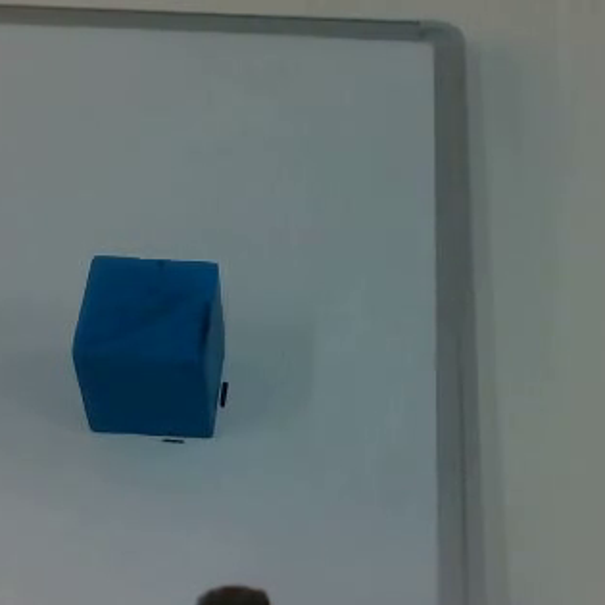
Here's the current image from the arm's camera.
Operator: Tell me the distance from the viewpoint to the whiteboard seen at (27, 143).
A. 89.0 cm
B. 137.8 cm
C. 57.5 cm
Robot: C. 57.5 cm
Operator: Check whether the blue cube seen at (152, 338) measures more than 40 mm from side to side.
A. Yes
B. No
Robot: A. Yes
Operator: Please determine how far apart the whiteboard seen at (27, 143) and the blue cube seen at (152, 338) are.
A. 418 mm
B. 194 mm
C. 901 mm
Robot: B. 194 mm
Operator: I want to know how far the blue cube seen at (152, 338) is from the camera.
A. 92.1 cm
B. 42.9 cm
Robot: B. 42.9 cm
